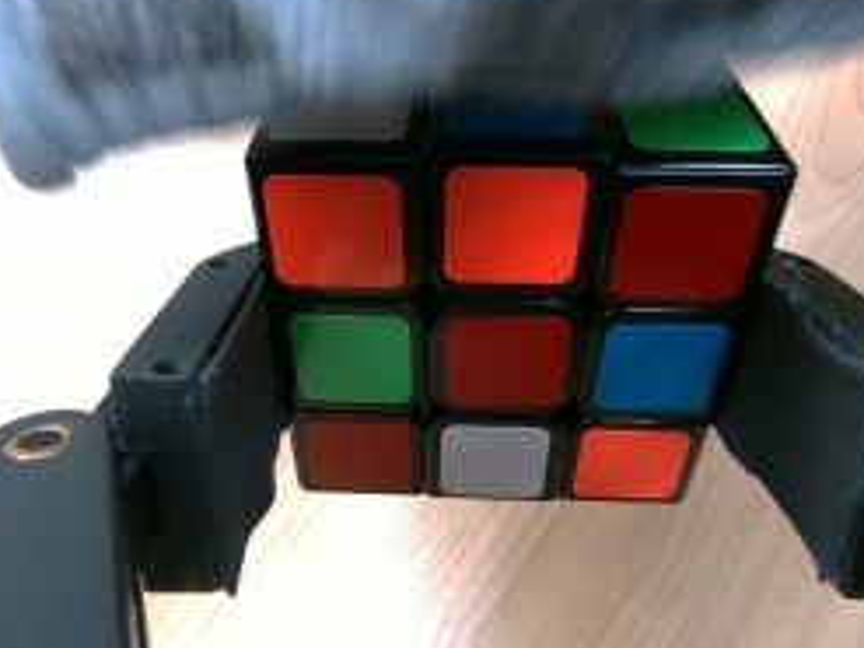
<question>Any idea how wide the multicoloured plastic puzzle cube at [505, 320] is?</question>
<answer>~2.2 in</answer>
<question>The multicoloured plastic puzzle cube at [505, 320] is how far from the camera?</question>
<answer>~3.5 in</answer>
